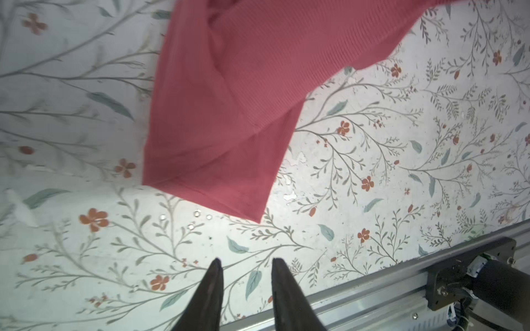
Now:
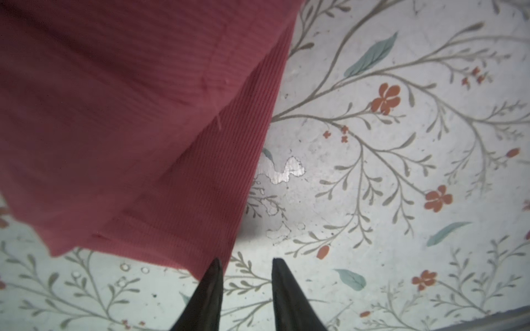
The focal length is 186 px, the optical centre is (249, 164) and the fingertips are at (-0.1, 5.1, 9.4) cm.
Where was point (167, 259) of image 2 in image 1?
[230, 207]
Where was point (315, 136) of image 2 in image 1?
[312, 142]
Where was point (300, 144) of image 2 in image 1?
[305, 145]
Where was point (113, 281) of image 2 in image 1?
[185, 224]
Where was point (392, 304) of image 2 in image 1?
[348, 252]
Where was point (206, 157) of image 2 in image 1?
[263, 145]
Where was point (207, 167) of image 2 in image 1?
[263, 150]
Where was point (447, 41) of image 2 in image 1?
[366, 106]
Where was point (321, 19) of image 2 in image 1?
[318, 88]
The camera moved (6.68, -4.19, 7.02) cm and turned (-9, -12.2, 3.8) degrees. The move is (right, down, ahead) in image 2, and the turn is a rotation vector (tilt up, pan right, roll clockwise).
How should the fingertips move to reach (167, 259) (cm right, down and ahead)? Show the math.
Match in image 1: (230, 207)
Lens distortion: small
Corrected for the turn = (230, 207) rotated by (9, 12.2, -3.8) degrees = (272, 177)
Parallax in x = 272 - 167 = 105 px
Pixels from centre = 272 - 249 = 23 px
Depth = (focal length * move right - pixels from centre * move ahead) / parallax = (186 * 6.68 - 23 * 7.02) / 105 = (1242.48 - 161.46) / 105 = 1081.02 / 105 = 10.3 cm
Right of the camera ~ -4.5 cm
Down from the camera ~ 5.0 cm
Offset = (right, down, depth) - fingertips = (-4.5, 5.0, 10.3) - (-0.1, 5.1, 9.4) = (-4.4, -0.1, 0.9) cm
Between the fingers? maybe
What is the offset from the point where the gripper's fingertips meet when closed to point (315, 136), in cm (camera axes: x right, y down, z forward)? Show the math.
Match in image 1: (312, 142)
Lens distortion: small
Corrected for the turn = (312, 142) rotated by (9, 12.2, -3.8) degrees = (361, 101)
Parallax in x = 361 - 315 = 46 px
Pixels from centre = 361 - 249 = 112 px
Depth = (focal length * move right - pixels from centre * move ahead) / parallax = (186 * 6.68 - 112 * 7.02) / 46 = (1242.48 - 786.24) / 46 = 456.24 / 46 = 9.9 cm
Right of the camera = (x - centre x) * depth / focal length = (315 - 249) * 9.9 / 186 = 3.5 cm
Down from the camera = (y - centre y) * depth / focal length = (136 - 164) * 9.9 / 186 = -1.5 cm
Offset = (right, down, depth) - fingertips = (3.5, -1.5, 9.9) - (-0.1, 5.1, 9.4) = (3.6, -6.6, 0.5) cm
Between the fingers? no
